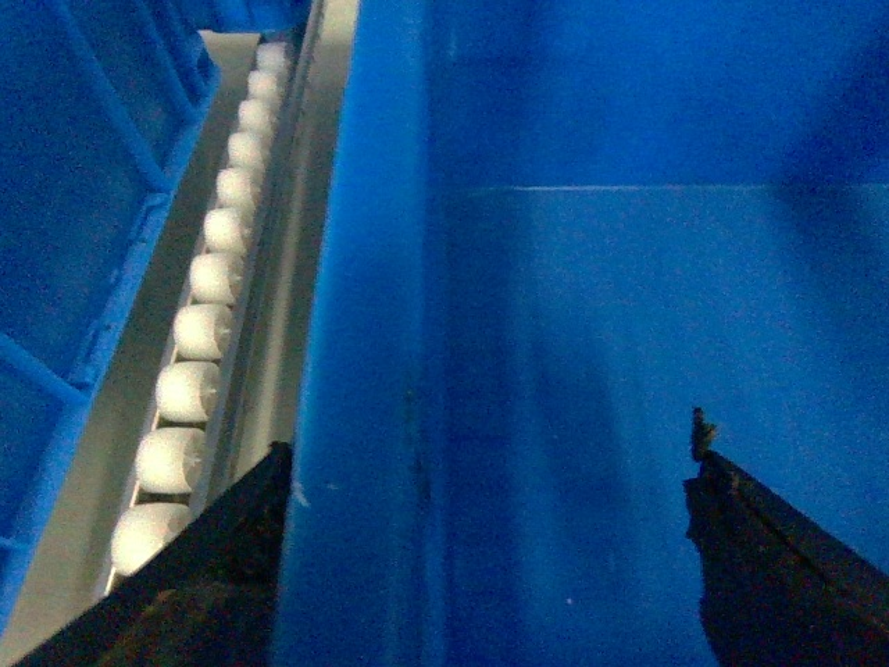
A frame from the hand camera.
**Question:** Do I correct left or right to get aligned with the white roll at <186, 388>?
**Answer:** Left.

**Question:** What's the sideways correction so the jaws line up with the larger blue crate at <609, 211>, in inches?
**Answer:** 2.8in right.

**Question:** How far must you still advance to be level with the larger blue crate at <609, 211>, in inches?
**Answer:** 8.3in.

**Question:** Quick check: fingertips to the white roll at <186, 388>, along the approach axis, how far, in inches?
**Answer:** 5.7in.

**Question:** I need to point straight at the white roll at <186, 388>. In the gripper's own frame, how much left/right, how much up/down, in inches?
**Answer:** 5.4in left and 3.3in down.

